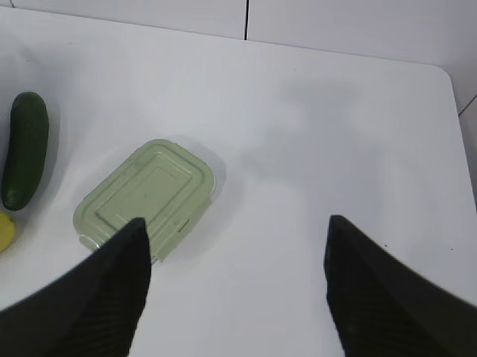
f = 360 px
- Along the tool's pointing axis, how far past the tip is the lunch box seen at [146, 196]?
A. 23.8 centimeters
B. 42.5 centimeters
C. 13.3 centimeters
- A
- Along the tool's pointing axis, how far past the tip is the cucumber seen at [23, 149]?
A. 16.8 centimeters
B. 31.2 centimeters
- B
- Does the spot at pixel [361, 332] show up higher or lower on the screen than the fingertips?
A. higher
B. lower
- B
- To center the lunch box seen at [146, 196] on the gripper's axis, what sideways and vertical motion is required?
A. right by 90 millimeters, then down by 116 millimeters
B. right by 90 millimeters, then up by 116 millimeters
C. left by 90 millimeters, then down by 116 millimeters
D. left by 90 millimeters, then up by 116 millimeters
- C
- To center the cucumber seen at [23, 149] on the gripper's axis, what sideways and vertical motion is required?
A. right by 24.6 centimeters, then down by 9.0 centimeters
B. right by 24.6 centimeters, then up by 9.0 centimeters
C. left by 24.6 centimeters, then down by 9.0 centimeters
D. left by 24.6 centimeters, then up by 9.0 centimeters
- C
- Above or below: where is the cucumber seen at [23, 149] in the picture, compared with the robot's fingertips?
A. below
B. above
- B
